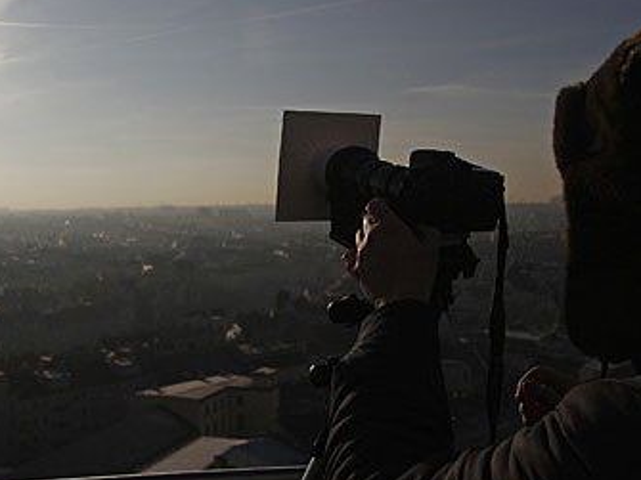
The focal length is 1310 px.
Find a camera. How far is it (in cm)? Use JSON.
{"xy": [412, 192], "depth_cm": 140.3}
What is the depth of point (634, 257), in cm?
134.6
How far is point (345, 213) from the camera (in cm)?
147.0
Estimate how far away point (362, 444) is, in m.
1.355
